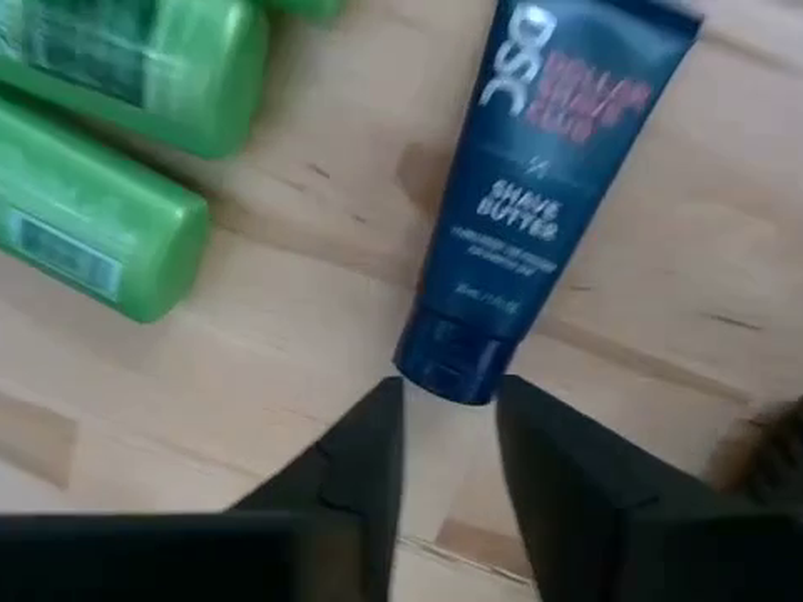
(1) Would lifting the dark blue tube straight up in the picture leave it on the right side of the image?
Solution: yes
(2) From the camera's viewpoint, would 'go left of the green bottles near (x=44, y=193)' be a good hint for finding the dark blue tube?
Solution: no
